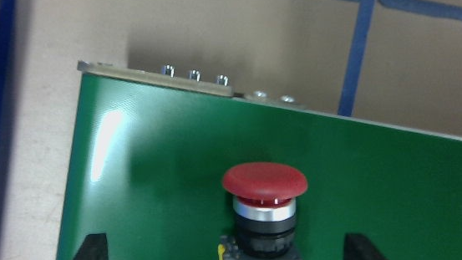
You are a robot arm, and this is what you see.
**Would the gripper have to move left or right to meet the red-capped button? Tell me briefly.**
Right, judging by the image.

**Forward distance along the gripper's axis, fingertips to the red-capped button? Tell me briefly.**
3.0 cm forward.

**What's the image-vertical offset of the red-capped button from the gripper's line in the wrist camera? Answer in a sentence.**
You need 1.2 cm up.

